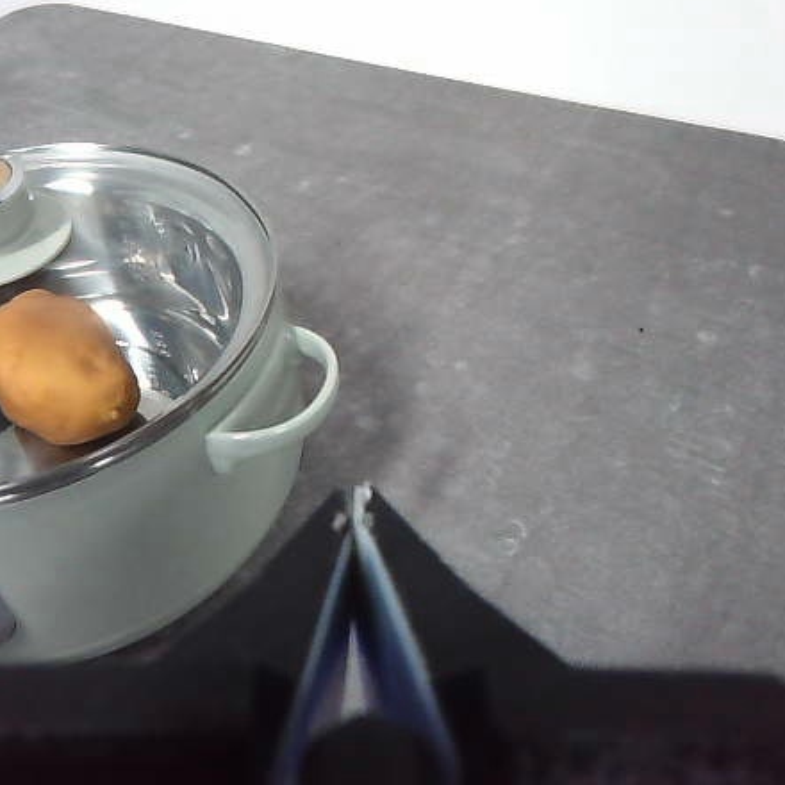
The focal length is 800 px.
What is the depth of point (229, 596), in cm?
39.8
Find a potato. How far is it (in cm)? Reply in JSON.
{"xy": [61, 379], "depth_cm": 37.2}
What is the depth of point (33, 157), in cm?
42.7
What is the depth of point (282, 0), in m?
0.833
